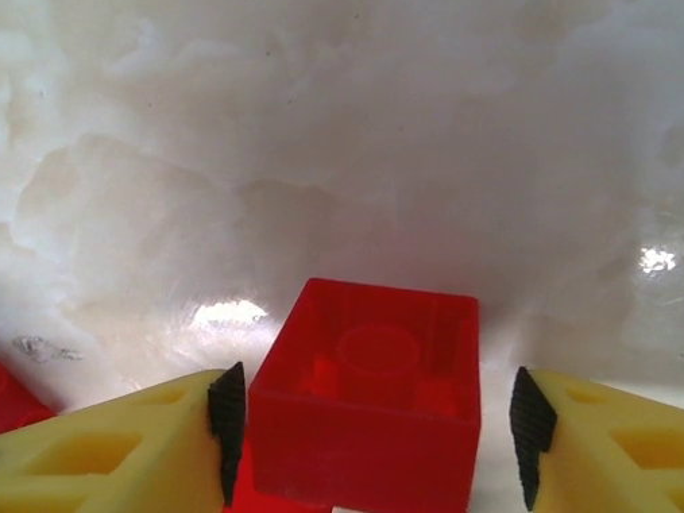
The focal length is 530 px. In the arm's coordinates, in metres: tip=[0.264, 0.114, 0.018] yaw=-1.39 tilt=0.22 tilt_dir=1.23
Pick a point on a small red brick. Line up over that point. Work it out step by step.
Small red brick: at (371, 398)
Going straight down, the gripper lands at: (377, 395)
Error right in the image ≈ 0.001 m
Error up in the image ≈ 0.010 m
Image right, in the arm's axes = (cos(yaw), sin(yaw)) = (cos(-1.39), sin(-1.39)) = (0.180, -0.984)
Image up, in the arm's axes = (-sin(yaw), cos(yaw)) = (0.984, 0.180)
Move = error right * image right + error up * image up = 0.001 * (0.180, -0.984) + 0.010 * (0.984, 0.180) = (0.010, 0.001) m
New position = tip + move = (0.264, 0.114) + (0.010, 0.001) = (0.274, 0.115) m
Distance to move = sqrt(0.010^2 + 0.001^2) = 0.010 m
Lined up before the move (within 0.02 m)? 0.010 < 0.02, so yes
